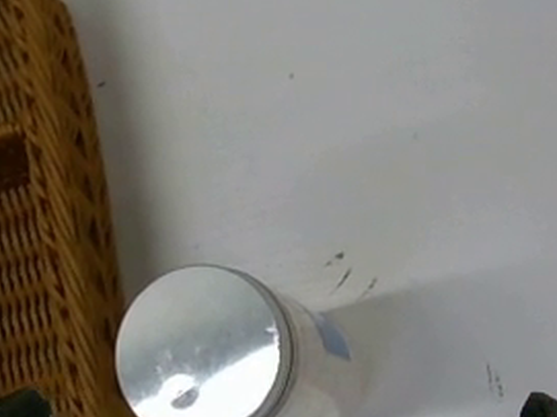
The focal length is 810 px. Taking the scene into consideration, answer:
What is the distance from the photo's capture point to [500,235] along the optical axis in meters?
0.39

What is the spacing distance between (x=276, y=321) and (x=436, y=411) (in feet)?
0.50

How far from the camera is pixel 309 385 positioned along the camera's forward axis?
27.8cm

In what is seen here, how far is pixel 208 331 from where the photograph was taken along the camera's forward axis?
0.26 meters

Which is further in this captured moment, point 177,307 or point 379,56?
point 379,56

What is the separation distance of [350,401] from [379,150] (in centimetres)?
13.0

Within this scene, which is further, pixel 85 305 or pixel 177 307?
pixel 85 305

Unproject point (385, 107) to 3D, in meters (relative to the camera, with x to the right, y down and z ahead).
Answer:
(0.055, -0.051, 0.419)

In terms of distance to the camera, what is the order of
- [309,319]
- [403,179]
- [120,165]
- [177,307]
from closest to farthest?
[177,307] < [309,319] < [403,179] < [120,165]

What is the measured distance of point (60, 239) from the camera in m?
0.38

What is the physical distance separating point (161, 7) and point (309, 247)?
0.17 meters

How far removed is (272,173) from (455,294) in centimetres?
11.4

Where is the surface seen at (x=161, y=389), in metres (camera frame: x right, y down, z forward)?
(-0.037, 0.058, 0.256)

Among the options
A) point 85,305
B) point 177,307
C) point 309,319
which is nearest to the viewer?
point 177,307

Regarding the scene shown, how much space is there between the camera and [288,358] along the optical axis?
0.25 metres

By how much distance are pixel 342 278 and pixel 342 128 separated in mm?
79

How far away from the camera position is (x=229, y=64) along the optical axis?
45.0 centimetres

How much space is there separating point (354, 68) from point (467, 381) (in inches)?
6.73

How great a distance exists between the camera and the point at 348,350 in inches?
13.99

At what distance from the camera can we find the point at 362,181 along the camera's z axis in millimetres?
412

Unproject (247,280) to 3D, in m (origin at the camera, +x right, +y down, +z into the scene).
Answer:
(-0.010, 0.023, 0.259)

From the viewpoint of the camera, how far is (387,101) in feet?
1.38
